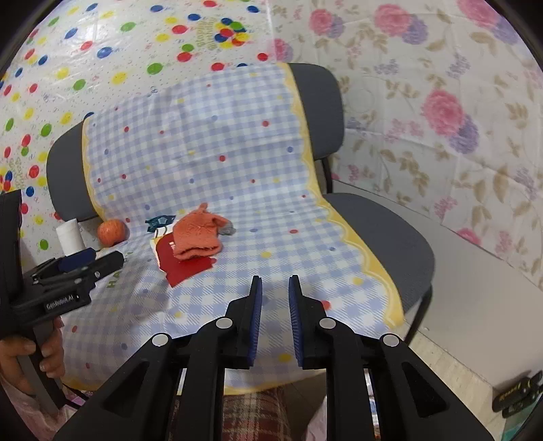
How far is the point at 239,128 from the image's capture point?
1.435ft

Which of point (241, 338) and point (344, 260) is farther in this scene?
point (344, 260)

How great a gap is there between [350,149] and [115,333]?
0.72 m

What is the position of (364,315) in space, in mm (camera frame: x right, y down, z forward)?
(106, 99, 214)

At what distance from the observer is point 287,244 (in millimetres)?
339

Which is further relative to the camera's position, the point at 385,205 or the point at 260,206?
the point at 385,205

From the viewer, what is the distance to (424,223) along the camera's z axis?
46.3cm

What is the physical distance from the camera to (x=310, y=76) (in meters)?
0.42

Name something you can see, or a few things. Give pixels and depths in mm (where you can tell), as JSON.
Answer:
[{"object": "apple", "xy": [112, 231], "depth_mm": 410}, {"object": "white cup", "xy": [70, 236]}, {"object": "red wrapper", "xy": [185, 263], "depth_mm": 299}, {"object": "small dark blue wrapper", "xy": [160, 221], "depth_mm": 442}, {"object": "checkered cloth", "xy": [221, 162], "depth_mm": 460}]

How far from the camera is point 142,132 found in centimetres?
37.8

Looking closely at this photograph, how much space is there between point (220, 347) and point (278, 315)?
17.1 cm

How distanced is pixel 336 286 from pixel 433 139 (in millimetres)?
426

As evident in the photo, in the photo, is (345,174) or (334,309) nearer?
(334,309)

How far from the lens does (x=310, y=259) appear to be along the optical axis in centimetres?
30.0

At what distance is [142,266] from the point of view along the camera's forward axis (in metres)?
0.31

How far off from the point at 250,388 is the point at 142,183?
47.1 cm

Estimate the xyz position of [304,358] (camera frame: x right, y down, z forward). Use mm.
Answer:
(11, 44, 63)

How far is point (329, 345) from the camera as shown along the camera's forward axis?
0.219 feet
